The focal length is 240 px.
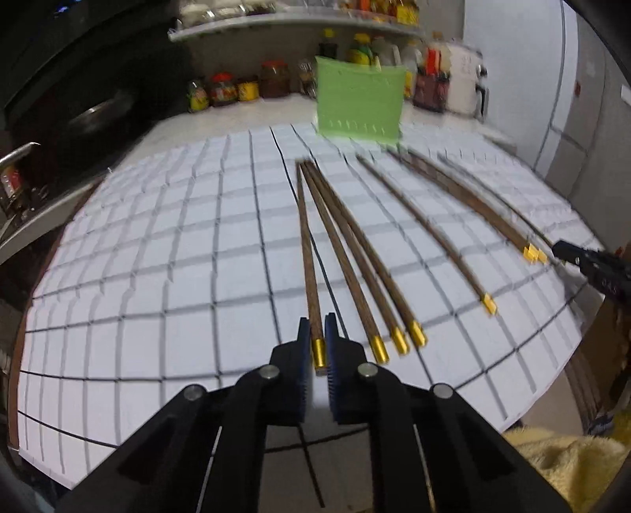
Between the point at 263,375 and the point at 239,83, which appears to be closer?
the point at 263,375

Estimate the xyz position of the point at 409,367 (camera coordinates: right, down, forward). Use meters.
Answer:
(0.055, 0.060, 0.126)

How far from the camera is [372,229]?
20.4cm

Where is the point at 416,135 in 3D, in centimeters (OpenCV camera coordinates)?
(20.0, -25.7, 39.9)

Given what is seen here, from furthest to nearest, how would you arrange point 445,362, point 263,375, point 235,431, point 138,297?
point 138,297 > point 445,362 > point 263,375 > point 235,431

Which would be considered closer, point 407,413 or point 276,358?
point 407,413

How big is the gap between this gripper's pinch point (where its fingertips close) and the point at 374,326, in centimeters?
3.8

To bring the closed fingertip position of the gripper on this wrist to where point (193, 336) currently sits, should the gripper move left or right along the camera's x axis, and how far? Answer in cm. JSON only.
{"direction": "left", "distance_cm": 7.7}

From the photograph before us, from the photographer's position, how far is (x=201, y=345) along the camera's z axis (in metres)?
0.133

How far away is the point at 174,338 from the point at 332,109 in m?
0.372

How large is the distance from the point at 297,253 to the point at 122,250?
17.9 cm

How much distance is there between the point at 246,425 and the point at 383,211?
211mm

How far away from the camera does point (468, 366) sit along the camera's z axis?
0.122m

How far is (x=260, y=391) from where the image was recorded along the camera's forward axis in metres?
0.068

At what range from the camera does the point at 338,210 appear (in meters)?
0.218

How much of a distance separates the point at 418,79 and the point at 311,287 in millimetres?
791

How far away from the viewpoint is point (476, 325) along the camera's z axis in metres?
0.141

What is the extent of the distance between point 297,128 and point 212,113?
1.210 feet

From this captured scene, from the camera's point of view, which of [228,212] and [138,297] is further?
[228,212]

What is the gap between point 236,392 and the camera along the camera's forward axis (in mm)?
66

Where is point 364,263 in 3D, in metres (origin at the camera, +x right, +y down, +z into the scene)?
(0.036, -0.002, 0.177)

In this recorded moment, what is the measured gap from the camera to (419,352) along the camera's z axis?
0.433ft

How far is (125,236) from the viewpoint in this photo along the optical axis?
200 mm

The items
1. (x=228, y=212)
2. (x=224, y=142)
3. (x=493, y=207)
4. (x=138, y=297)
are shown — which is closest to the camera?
(x=138, y=297)

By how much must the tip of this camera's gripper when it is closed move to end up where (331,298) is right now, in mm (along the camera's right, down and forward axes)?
(11, -14, 28)

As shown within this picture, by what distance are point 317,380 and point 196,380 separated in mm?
71

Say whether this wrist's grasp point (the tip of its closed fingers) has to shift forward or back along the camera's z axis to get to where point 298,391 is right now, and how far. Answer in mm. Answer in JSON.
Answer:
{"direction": "back", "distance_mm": 59}
